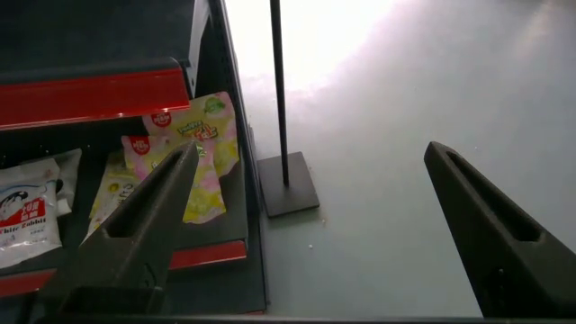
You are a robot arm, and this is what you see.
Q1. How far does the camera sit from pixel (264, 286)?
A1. 0.893 m.

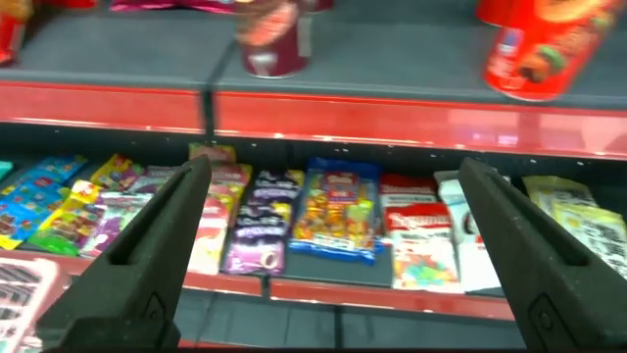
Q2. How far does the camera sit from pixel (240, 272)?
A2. 0.593 m.

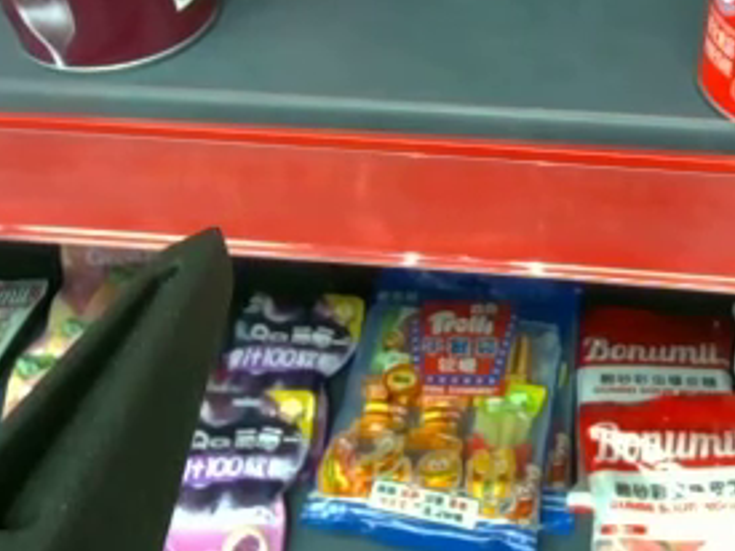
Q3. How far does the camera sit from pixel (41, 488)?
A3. 0.090 m.

